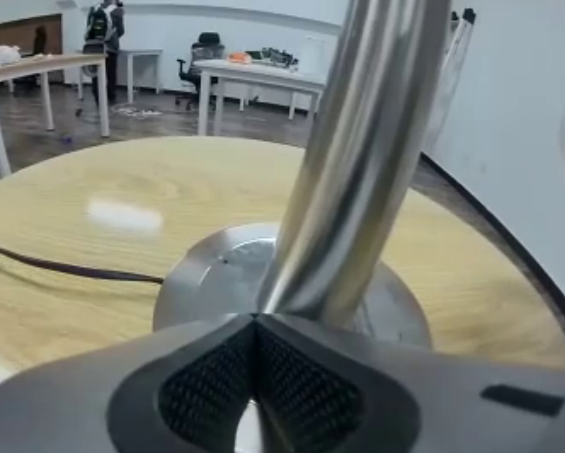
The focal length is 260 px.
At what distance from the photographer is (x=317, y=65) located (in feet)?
4.94

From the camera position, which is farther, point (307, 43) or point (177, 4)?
point (177, 4)

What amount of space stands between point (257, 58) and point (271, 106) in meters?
0.80

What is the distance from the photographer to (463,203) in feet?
7.66

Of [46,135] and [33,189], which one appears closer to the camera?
[33,189]

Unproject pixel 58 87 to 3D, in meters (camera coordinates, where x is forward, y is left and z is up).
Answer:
(3.205, 4.058, 2.424)

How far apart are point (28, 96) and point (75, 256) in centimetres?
510.6

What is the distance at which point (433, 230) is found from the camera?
0.960 ft

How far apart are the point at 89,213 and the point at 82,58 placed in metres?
2.06

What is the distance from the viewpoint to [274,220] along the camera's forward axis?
9.97 inches

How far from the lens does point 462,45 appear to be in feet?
7.36

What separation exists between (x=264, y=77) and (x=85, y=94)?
11.703ft

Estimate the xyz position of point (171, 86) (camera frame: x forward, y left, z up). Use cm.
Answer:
(356.8, 181.6, 229.3)

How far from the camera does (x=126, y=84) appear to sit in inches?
132.33

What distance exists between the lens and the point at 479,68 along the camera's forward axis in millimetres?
2136

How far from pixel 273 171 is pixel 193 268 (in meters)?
0.21

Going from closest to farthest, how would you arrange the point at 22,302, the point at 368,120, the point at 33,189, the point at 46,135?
the point at 368,120 → the point at 22,302 → the point at 33,189 → the point at 46,135

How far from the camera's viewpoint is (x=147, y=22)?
2923mm

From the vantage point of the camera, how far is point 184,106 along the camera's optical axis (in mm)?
3163

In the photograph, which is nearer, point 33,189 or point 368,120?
point 368,120

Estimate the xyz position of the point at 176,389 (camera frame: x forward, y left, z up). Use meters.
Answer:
(0.081, 0.036, -0.059)

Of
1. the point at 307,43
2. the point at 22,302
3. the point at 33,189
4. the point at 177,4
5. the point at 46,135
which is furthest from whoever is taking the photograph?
the point at 177,4

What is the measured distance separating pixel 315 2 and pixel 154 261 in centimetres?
420.8
